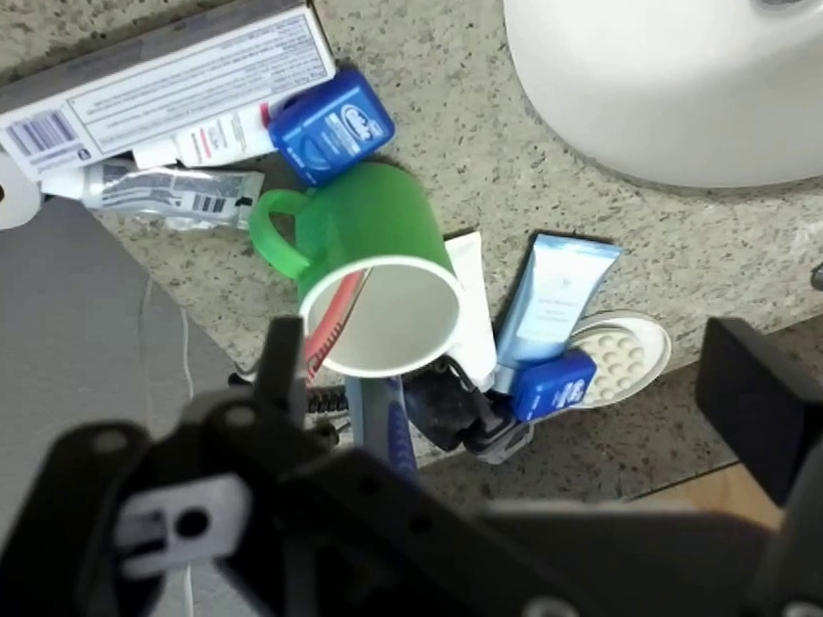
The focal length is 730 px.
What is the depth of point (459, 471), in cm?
54.6
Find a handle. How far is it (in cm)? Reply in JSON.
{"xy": [283, 201], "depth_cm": 34.2}
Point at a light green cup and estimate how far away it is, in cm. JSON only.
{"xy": [363, 216], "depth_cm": 32.1}
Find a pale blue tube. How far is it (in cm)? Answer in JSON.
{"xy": [567, 266], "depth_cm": 43.0}
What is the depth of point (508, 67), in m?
0.351
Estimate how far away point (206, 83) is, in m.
0.303
